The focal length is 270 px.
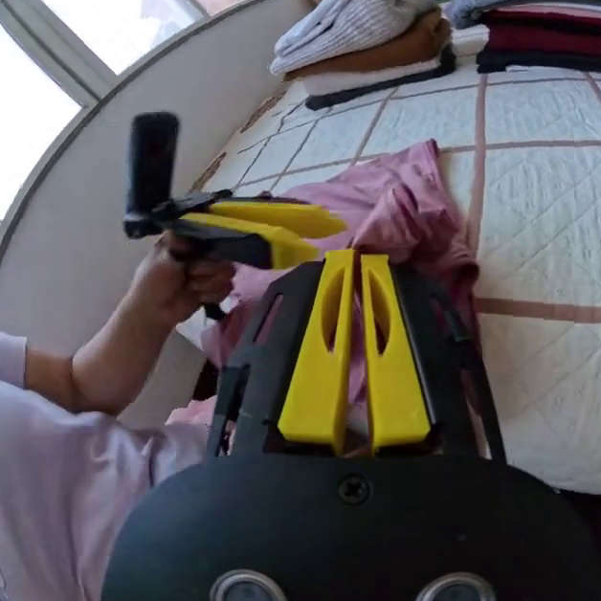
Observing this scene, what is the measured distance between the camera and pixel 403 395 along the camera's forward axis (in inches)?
2.55

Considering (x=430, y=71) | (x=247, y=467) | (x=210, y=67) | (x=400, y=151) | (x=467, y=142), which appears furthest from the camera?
(x=210, y=67)

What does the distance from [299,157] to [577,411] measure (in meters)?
0.570

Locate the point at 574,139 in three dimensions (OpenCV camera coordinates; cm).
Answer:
(27.4, -17.1, 14.9)

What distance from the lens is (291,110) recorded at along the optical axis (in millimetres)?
719

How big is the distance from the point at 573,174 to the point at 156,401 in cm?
148.8

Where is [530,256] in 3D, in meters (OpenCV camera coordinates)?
(0.174, -0.033, 0.155)

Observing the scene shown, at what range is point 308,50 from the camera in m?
0.425

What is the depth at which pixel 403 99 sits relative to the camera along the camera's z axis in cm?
38.8

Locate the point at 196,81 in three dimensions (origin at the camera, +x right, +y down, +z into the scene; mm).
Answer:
(-520, -951, 944)

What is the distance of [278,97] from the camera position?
972 millimetres

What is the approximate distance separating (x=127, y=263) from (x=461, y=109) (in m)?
1.217

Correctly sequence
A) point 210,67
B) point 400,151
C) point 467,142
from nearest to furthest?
point 467,142 → point 400,151 → point 210,67

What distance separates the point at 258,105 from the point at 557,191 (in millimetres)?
1397

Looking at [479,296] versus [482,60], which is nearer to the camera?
[479,296]

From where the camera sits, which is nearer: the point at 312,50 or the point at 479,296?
the point at 479,296

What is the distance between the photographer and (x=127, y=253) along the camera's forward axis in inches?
40.15

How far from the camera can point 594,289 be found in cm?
11.3

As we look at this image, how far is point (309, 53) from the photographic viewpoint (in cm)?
42.8

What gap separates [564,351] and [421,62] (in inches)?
21.41

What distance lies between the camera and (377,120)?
1.310ft

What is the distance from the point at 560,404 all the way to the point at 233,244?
0.241 m

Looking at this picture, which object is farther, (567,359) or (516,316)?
(516,316)
